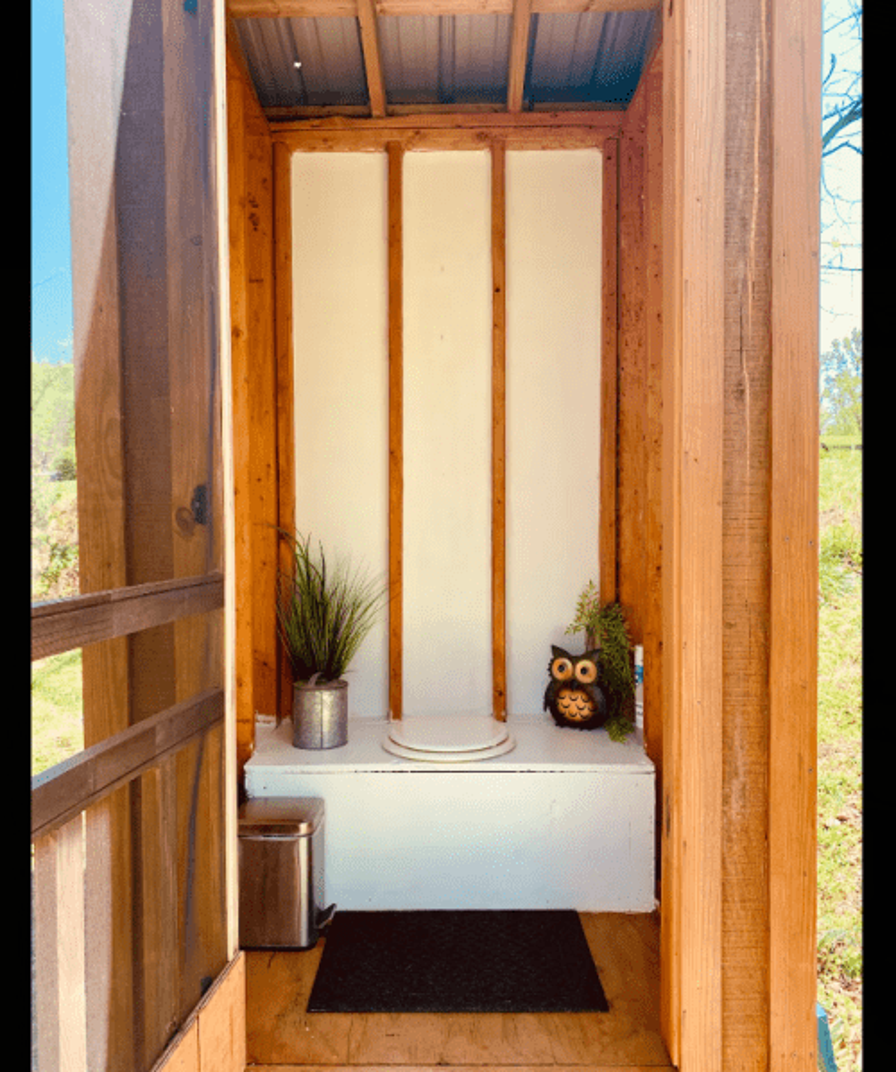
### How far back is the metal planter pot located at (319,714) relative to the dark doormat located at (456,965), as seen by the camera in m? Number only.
0.39

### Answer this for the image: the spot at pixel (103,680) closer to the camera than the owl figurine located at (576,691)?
yes

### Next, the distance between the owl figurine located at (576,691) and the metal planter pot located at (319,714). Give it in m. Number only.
0.76

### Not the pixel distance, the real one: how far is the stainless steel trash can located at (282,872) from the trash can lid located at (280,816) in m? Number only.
0.13

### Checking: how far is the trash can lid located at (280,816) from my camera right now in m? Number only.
2.66

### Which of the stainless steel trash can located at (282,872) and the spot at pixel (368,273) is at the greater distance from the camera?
spot at pixel (368,273)

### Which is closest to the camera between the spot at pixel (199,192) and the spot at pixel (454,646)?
spot at pixel (199,192)

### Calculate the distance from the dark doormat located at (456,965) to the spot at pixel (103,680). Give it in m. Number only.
1.23

